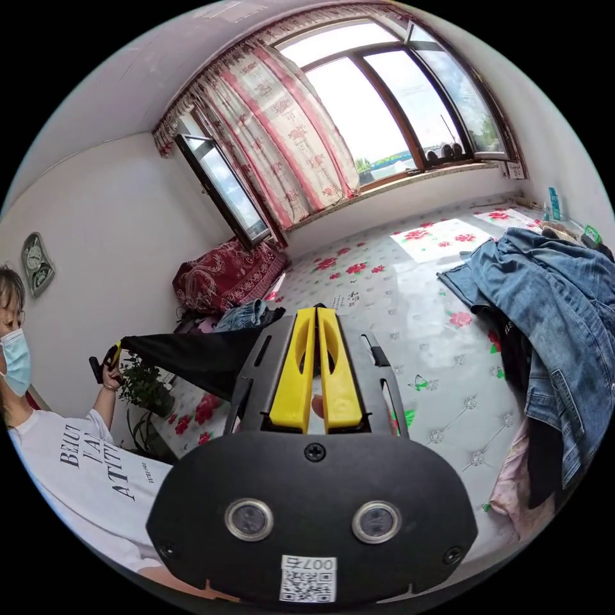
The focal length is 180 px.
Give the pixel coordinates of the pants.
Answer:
(192, 359)

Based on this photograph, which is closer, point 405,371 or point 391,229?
point 405,371

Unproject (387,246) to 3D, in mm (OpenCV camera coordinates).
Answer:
(567, -487, 1164)

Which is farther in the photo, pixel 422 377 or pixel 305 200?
pixel 305 200

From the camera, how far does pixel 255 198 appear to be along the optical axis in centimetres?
148.2

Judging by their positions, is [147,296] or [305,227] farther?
[305,227]

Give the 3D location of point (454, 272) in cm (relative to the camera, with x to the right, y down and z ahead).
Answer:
(65.8, -18.8, 64.0)

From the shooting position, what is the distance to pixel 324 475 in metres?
0.038

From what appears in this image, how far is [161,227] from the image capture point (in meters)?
1.262

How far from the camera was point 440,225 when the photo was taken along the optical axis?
40.76 inches

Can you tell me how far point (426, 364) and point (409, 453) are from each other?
20.89 inches

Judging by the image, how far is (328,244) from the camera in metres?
1.688

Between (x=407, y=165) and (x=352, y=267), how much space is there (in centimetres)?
126.6

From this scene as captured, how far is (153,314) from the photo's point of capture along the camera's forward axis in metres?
1.188

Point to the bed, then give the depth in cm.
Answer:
(442, 359), 43.4 cm

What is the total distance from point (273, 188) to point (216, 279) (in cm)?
102.5

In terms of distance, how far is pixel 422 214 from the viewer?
1.279 metres

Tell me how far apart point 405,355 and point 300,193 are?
1668mm

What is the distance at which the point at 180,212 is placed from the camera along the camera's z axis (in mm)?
1447
